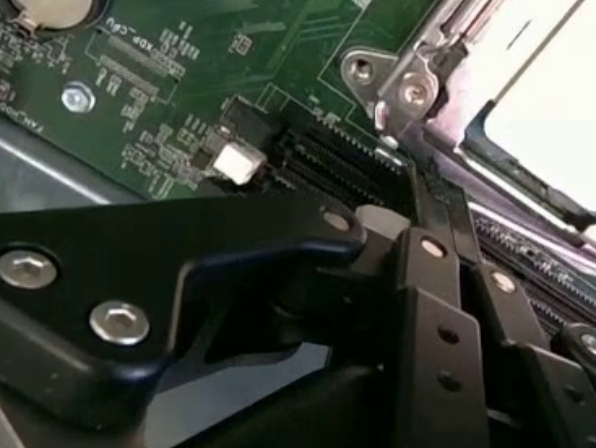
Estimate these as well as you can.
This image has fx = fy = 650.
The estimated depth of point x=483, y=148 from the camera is 15.1 centimetres.
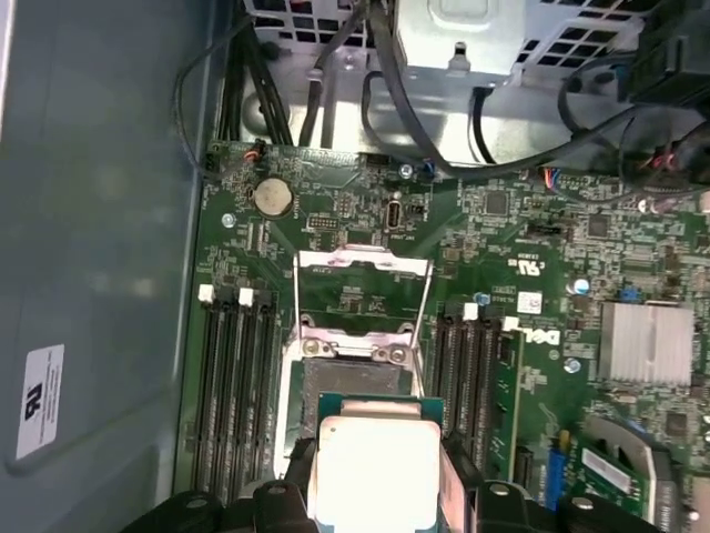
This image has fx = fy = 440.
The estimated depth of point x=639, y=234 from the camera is 24.6 centimetres.
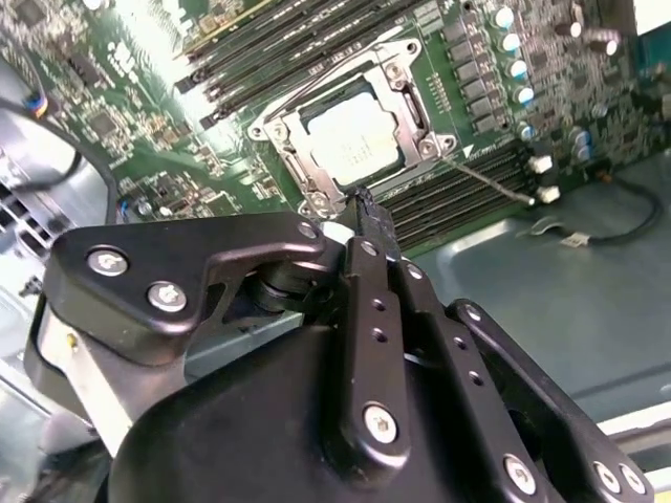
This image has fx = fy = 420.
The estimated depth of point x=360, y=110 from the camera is 22.3 centimetres.
